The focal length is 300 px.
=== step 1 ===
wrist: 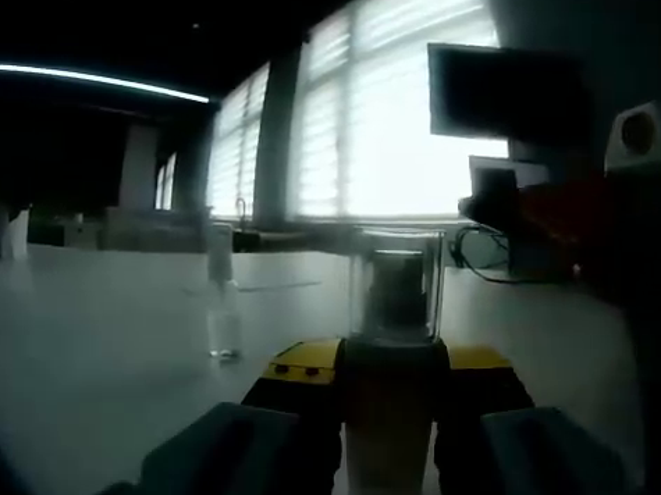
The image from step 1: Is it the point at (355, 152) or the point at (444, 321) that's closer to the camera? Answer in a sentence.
The point at (444, 321) is the nearer one.

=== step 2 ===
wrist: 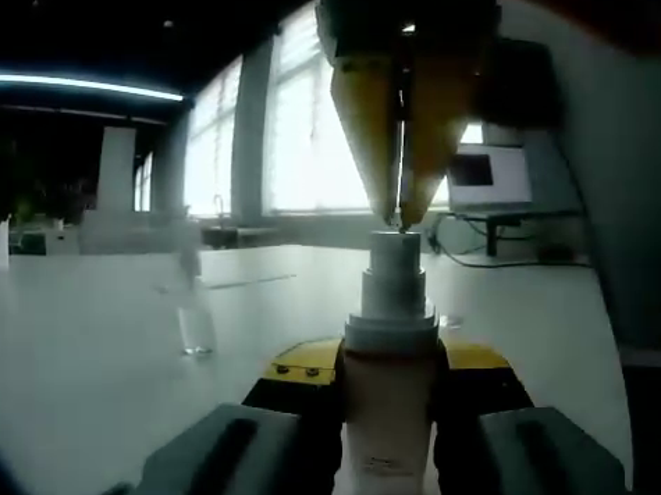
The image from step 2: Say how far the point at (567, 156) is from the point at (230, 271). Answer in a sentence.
It comes to 47.0in.

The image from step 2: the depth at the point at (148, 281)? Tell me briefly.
Looks like 21.9in.

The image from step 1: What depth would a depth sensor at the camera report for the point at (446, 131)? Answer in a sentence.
It's about 33.7in away.

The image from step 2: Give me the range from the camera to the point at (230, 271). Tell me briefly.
About 28.2in from the camera.

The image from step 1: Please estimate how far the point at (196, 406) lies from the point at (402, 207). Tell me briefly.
Estimated: 60.2in.

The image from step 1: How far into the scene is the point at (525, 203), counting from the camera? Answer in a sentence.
It's about 3.1in away.

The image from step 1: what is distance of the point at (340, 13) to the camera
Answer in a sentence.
The depth is 76.8in.

